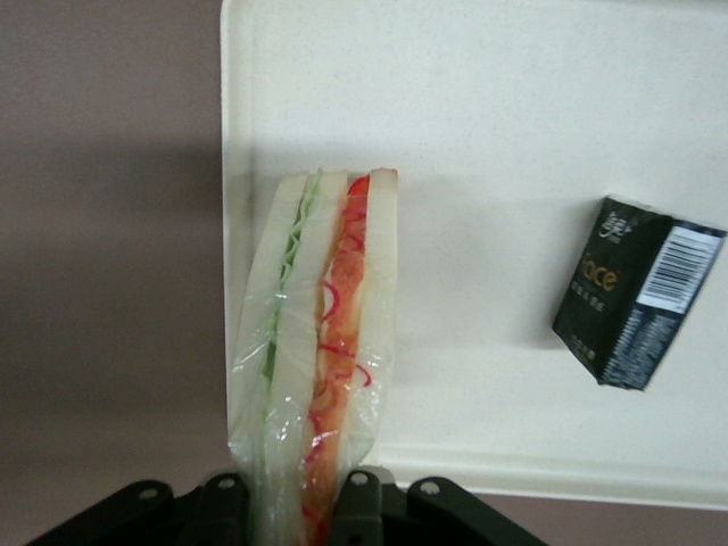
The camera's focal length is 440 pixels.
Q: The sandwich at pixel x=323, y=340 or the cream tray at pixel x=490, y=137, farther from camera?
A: the cream tray
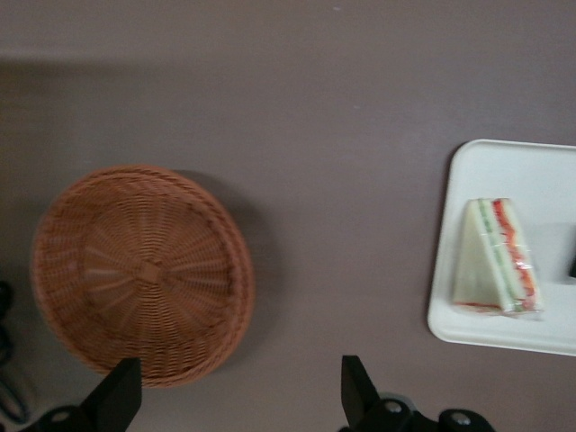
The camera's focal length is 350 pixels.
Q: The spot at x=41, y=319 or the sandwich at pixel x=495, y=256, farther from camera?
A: the spot at x=41, y=319
